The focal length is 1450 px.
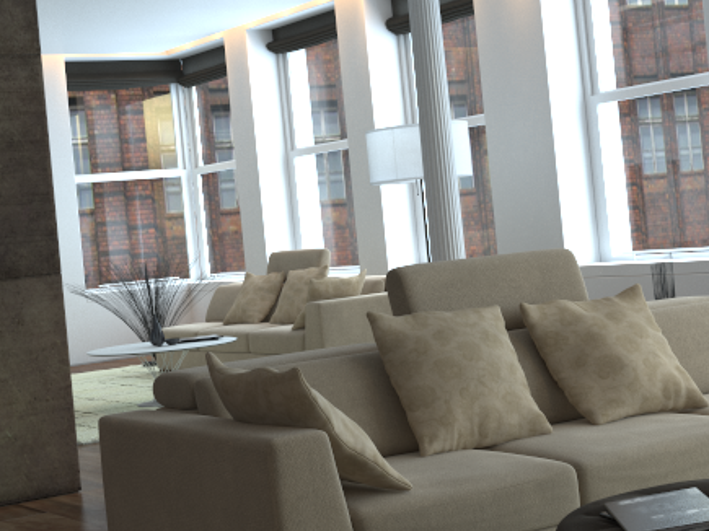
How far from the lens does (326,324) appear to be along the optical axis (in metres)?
10.1

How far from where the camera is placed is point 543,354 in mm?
4815

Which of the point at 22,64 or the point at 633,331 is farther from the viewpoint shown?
the point at 22,64

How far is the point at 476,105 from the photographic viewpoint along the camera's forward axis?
11.3 meters

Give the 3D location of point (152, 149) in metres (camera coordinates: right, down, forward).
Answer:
(-2.09, -1.21, 14.80)

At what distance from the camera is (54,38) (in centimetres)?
1255

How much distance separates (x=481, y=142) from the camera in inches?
444

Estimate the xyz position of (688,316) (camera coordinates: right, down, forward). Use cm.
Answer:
(119, 18, 533)

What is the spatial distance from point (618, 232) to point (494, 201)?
974 mm

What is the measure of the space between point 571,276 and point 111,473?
5.87 feet

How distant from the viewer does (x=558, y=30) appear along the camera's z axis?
33.5 feet

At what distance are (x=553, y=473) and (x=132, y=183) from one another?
11.0 metres

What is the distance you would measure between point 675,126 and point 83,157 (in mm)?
6702

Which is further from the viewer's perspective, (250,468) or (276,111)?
(276,111)

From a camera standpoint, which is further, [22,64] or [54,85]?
[54,85]

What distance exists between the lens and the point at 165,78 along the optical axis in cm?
1473

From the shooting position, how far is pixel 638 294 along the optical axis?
5.10 meters

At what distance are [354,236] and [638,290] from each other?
25.3 ft

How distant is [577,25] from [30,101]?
16.4ft

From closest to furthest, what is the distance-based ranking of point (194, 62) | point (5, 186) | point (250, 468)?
point (250, 468), point (5, 186), point (194, 62)

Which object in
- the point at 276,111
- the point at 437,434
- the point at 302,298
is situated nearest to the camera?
the point at 437,434

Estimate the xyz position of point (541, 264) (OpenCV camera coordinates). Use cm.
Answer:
(64, 0, 506)

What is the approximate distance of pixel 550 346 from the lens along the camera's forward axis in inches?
190
